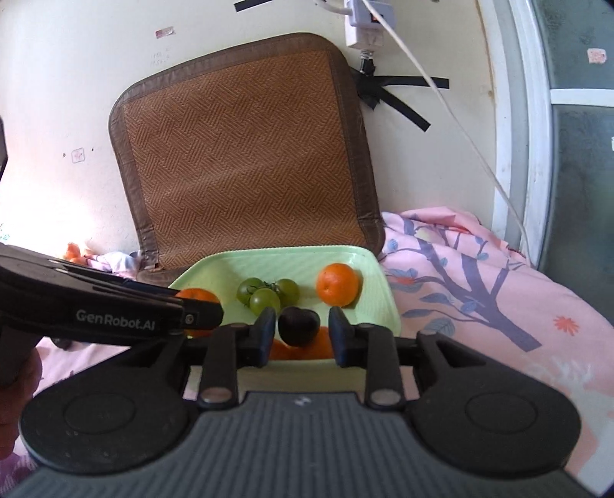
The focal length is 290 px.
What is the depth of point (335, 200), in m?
0.405
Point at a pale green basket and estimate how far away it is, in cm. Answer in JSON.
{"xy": [218, 274], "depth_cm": 28.5}
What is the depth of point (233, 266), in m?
0.293
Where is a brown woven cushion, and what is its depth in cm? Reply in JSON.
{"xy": [240, 147], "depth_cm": 38.0}
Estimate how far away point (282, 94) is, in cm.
35.5
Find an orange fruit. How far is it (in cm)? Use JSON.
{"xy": [337, 284], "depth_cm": 24.9}
